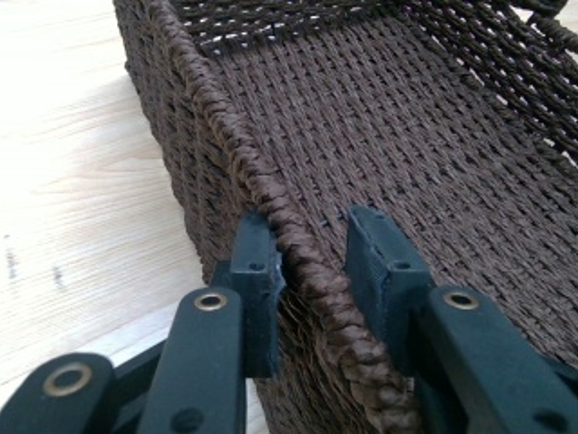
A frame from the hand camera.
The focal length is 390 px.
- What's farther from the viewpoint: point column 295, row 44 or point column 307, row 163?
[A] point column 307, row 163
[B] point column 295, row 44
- B
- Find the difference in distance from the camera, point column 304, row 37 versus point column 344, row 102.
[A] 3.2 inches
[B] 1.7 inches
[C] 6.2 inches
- B
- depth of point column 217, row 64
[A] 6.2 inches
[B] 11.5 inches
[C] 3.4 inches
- B
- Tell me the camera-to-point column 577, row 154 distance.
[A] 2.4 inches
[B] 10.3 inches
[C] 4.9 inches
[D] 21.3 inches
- B
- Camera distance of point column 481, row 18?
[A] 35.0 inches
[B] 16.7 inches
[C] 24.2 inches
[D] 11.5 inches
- D
